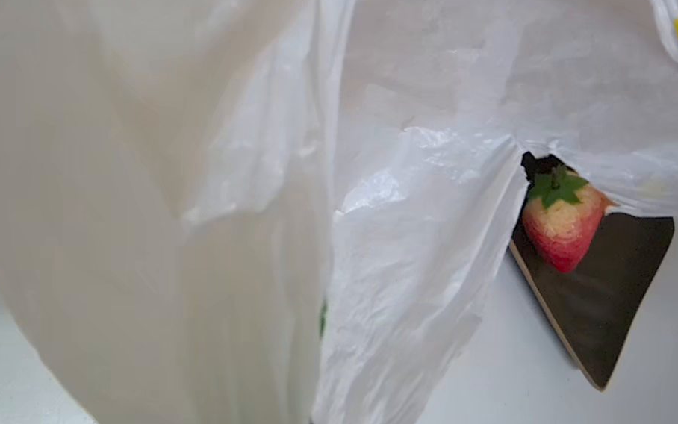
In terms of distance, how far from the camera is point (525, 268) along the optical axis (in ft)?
1.337

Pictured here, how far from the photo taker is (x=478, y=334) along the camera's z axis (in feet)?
1.306

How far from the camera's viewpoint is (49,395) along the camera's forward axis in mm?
228

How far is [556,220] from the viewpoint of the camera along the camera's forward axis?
38.6cm

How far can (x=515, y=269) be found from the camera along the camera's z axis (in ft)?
1.390

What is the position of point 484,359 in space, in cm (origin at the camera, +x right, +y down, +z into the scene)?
(10.4, 9.8, 40.2)

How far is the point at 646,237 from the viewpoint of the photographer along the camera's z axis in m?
0.515

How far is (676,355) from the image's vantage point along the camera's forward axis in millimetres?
571

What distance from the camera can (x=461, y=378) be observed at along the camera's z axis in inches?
15.25

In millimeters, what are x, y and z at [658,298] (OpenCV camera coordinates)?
(313, 75, 557)

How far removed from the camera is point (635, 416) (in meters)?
0.521

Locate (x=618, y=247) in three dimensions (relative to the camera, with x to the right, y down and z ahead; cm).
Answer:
(24.6, 2.5, 49.2)
